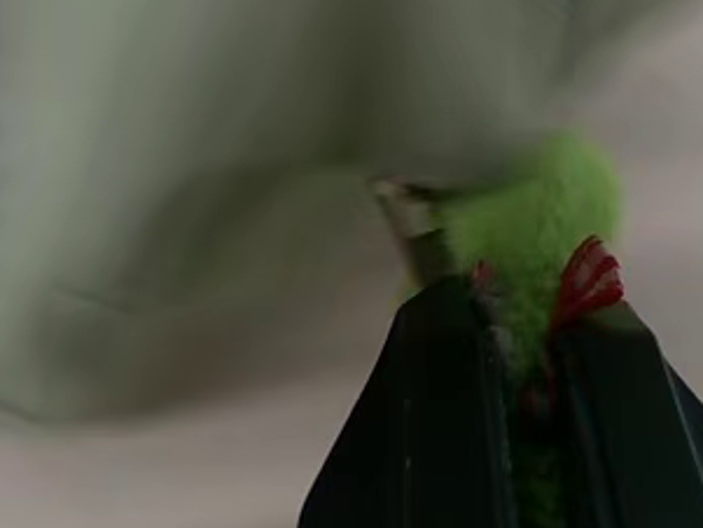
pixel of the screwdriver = no screwdriver in this image
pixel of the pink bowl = pink bowl not visible
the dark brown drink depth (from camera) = not in frame
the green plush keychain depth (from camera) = 8 cm
